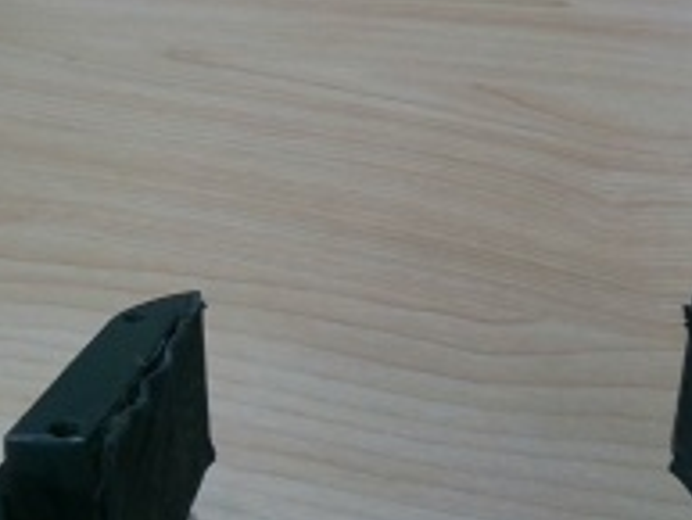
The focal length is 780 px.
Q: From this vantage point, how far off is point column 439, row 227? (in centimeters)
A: Estimated at 22.7cm.
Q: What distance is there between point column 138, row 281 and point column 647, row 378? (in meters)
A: My estimate is 0.140m.
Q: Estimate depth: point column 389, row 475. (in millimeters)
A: That's 178mm.
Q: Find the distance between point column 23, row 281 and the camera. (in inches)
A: Estimated at 8.9in.
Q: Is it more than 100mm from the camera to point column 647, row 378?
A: Yes
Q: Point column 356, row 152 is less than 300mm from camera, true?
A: Yes
